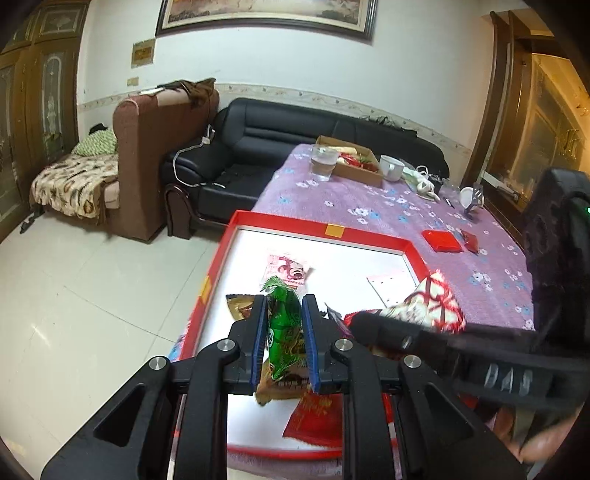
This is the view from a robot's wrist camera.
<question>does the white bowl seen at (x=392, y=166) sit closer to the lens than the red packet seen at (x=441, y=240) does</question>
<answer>No.</answer>
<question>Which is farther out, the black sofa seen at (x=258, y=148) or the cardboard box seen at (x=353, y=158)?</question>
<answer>black sofa</answer>
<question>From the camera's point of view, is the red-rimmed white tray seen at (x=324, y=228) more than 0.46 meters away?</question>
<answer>No.</answer>
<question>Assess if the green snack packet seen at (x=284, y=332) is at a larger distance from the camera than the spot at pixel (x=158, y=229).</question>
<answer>No.</answer>
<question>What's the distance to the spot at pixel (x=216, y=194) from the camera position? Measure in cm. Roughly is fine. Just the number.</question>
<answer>107</answer>
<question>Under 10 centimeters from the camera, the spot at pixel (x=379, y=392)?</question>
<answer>Yes.</answer>
